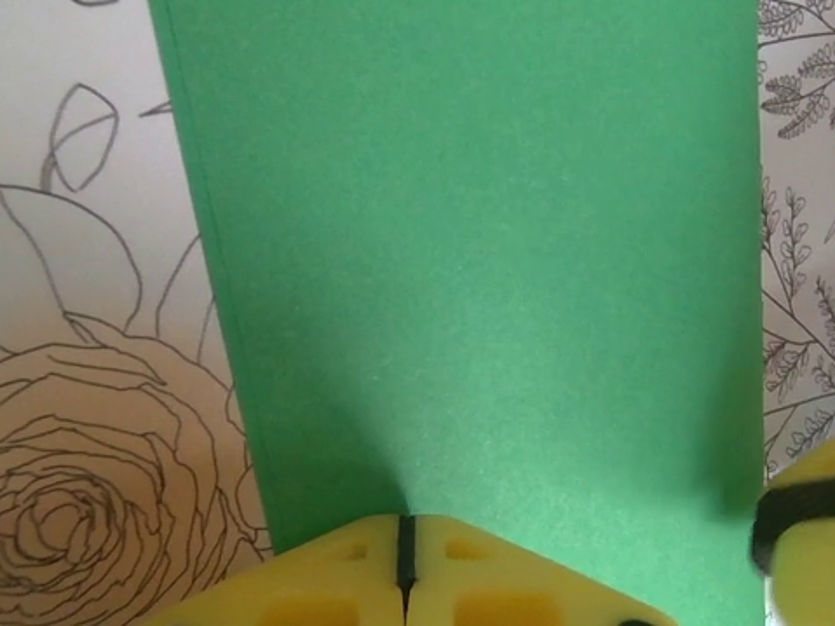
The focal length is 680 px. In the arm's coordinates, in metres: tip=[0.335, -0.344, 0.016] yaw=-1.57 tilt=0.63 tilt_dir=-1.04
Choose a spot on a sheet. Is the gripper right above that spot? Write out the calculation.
Sheet: pixel (473, 229)
Spot straight below the gripper: (402, 546)
Gap right in the image ~ 0.011 m
Gap up in the image ~ 0.044 m
Image right, in the arm's axes = (cos(yaw), sin(yaw)) = (cos(-1.57), sin(-1.57)) = (0.001, -1.000)
Image up, in the arm's axes = (-sin(yaw), cos(yaw)) = (1.000, 0.001)
Move = gap right * image right + gap up * image up = 0.011 * (0.001, -1.000) + 0.044 * (1.000, 0.001) = (0.044, -0.011) m
New position = tip + move = (0.335, -0.344) + (0.044, -0.011) = (0.379, -0.355) m
Distance to move = sqrt(0.044**2 + (-0.011)**2) = 0.045 m
Lined up (within 0.02 m)? 0.045 >= 0.02, so no
